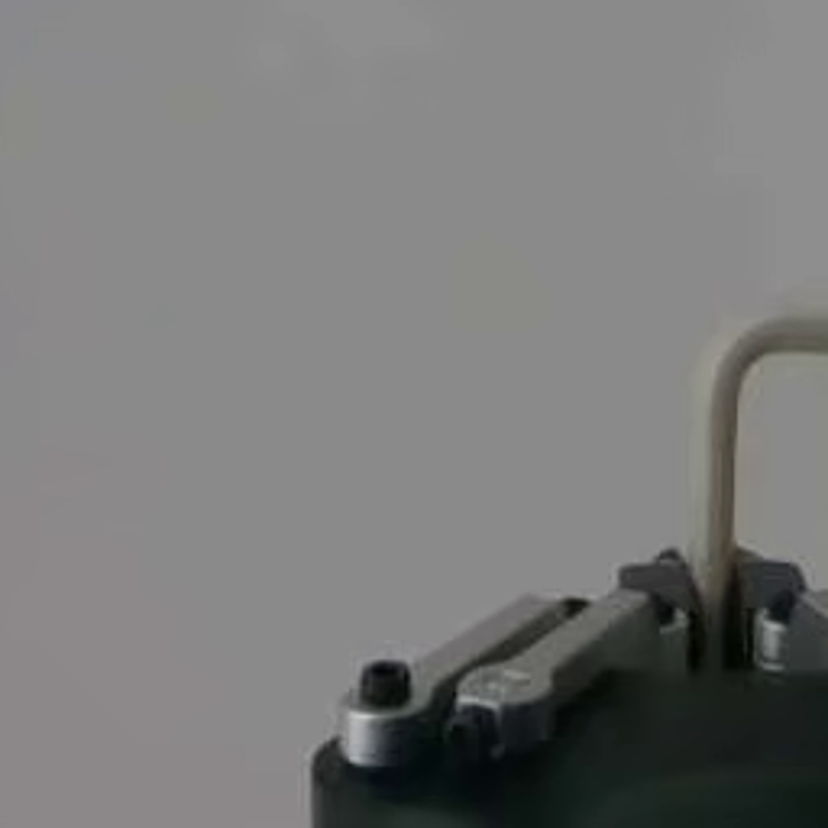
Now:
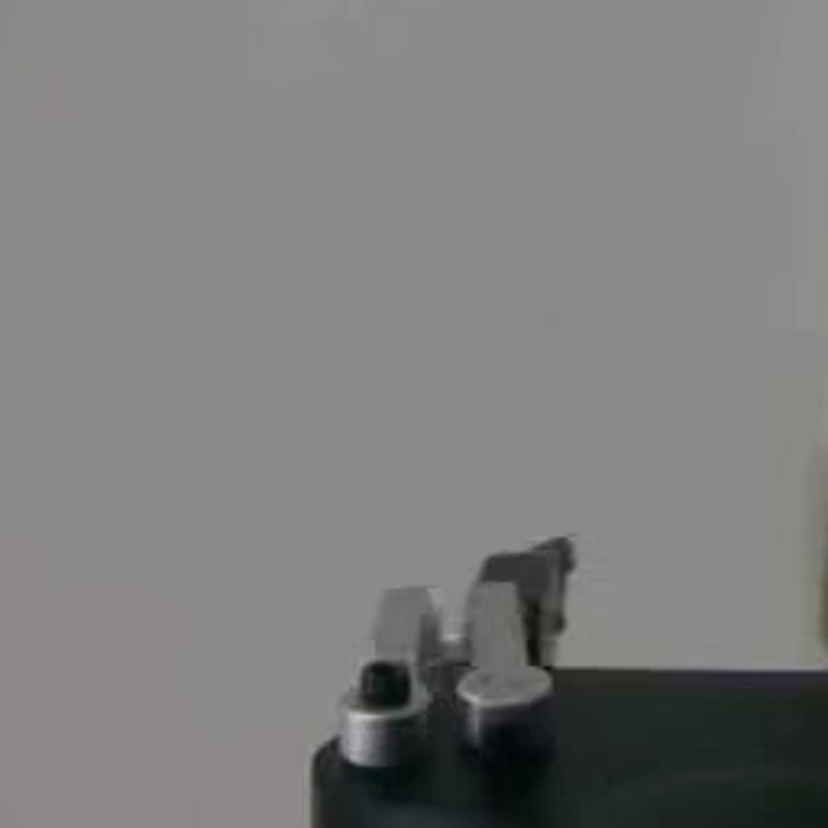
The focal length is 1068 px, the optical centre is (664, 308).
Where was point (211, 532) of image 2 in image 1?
[166, 604]
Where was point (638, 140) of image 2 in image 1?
[588, 166]
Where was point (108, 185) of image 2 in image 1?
[32, 247]
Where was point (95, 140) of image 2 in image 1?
[15, 200]
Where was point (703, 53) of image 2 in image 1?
[650, 71]
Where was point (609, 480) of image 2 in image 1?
[580, 522]
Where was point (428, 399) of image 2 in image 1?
[385, 450]
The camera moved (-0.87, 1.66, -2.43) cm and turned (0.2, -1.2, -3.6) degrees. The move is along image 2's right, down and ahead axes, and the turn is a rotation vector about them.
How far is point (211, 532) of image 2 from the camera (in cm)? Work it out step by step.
In image 1: (166, 604)
Lens distortion: small
Corrected for the turn = (166, 604) rotated by (-0.2, 1.2, 3.6) degrees = (175, 574)
Disparity in y = 574 - 532 = 42 px
Pixels from centre = 574 - 308 = 266 px
Depth = (focal length * move down - pixels from centre * move ahead) / disparity = (1068 * 1.66 - 266 * (-2.43)) / 42 = (1772.88 - (-646.38)) / 42 = 2419.26 / 42 = 57.6 cm
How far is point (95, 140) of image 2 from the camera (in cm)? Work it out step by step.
In image 1: (15, 200)
Lens distortion: small
Corrected for the turn = (15, 200) rotated by (-0.2, 1.2, 3.6) degrees = (53, 166)
Disparity in x = 53 - 95 = -42 px
Pixels from centre = 53 - 664 = -611 px
Depth = (focal length * move right - pixels from centre * move ahead) / disparity = (1068 * (-0.87) - (-611) * (-2.43)) / (-42) = (-929.16 - 1484.73) / (-42) = -2413.89 / (-42) = 57.5 cm
